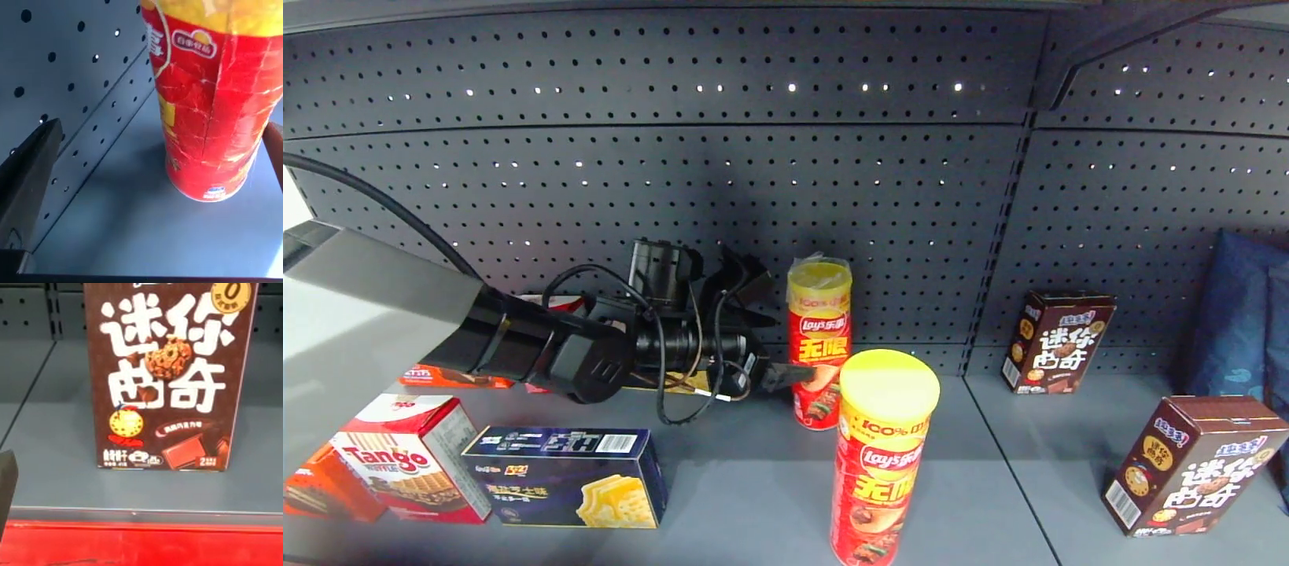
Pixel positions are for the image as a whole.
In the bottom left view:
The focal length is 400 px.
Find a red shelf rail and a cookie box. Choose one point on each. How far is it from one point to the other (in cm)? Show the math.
Red shelf rail: pixel (159, 558), depth ≈ 25.4 cm
Cookie box: pixel (165, 367), depth ≈ 24.7 cm
Gap in the image plane ≈ 12.0 cm
Depth gap = 25.4 − 24.7 = 0.7 cm
Straight-line distance = √(gap in the image plane² + depth gap²) = √(12.0² + 0.7²) = 12.0 cm
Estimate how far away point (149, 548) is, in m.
0.251
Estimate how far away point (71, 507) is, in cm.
25.7
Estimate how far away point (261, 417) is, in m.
0.346
